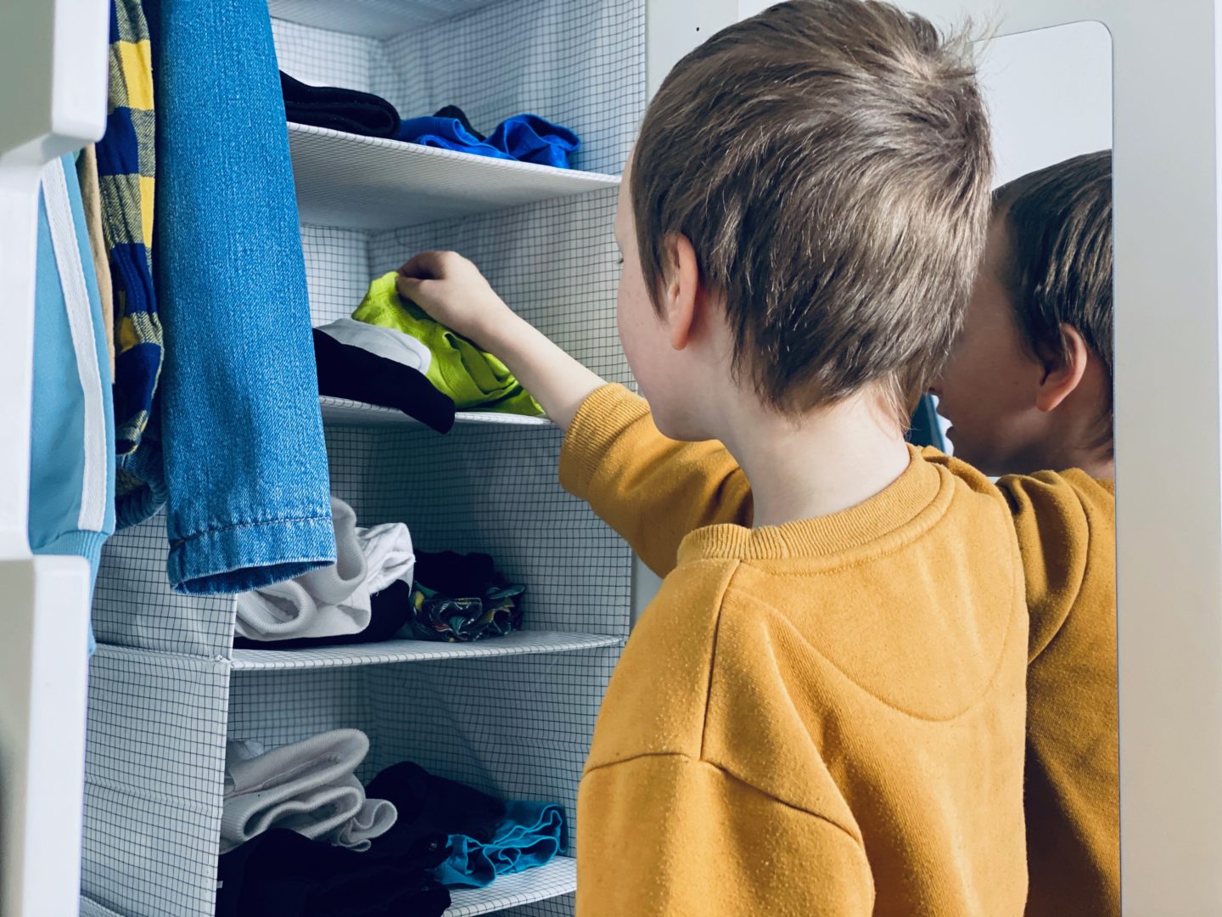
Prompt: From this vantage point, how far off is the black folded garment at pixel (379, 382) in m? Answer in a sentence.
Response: The black folded garment at pixel (379, 382) lies at roughly 1.36 m from the camera.

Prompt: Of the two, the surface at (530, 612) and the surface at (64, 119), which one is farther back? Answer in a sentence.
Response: Of the surface at (530, 612) and the surface at (64, 119), the more distant from the viewpoint is the surface at (530, 612).

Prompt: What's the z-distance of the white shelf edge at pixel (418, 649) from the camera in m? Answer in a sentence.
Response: The white shelf edge at pixel (418, 649) lies at roughly 1.39 m from the camera.

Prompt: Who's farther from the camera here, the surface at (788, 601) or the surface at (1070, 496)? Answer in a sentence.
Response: Of the surface at (788, 601) and the surface at (1070, 496), the more remote from the camera is the surface at (1070, 496).

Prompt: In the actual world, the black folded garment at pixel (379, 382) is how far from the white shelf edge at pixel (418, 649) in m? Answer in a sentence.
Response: The distance of the black folded garment at pixel (379, 382) from the white shelf edge at pixel (418, 649) is about 0.21 m.

